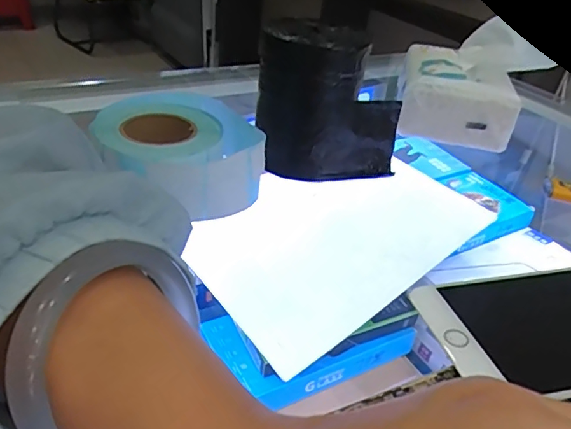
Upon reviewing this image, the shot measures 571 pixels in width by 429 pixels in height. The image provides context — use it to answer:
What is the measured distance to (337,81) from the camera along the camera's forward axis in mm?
310

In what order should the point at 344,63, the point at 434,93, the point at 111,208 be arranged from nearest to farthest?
the point at 111,208, the point at 344,63, the point at 434,93

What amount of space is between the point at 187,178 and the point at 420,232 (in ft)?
1.027

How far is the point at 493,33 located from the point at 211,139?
0.309m

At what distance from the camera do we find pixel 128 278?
0.159 metres

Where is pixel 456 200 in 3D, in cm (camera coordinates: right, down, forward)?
(18.1, -1.4, 51.8)

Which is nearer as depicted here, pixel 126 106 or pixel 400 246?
pixel 126 106

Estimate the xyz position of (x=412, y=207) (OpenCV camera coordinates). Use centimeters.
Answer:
(12.9, -0.7, 49.7)

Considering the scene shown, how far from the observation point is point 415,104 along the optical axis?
0.400 m

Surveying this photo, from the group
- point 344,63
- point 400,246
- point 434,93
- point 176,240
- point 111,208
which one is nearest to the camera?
point 111,208

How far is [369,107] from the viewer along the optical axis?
12.68 inches

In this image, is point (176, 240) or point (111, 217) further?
point (176, 240)

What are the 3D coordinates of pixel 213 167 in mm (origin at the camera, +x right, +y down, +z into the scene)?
(-40, -26, 273)

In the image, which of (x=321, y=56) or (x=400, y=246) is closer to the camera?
(x=321, y=56)

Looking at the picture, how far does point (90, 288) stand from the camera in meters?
0.148

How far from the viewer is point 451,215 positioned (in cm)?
51.6

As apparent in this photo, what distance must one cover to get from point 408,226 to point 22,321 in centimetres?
41.6

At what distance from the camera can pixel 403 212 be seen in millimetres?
493

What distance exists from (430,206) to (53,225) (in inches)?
16.37

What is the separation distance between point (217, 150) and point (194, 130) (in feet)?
0.087

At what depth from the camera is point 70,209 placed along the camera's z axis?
0.158 m

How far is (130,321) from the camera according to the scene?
14.5 centimetres

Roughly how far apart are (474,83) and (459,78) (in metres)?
0.012
